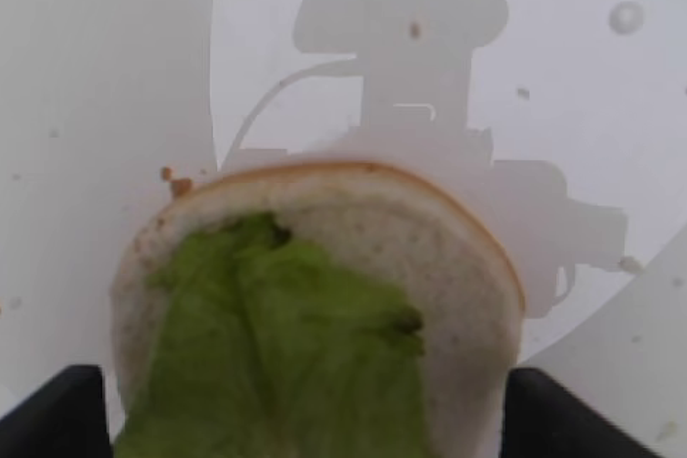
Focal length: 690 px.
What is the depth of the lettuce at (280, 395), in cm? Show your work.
Physical size ≈ 5.6 cm
Edge pixels: (151, 368), (426, 426)
Size in pixels = √((426 − 151)² + (426 − 368)²) = 281 px
Distance from the camera = focal length × physical size ÷ size in pixels = 690 × 5.6 ÷ 281 = 13.8 cm
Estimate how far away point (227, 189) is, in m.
0.140
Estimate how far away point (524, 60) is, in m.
0.134
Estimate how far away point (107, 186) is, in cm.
15.4
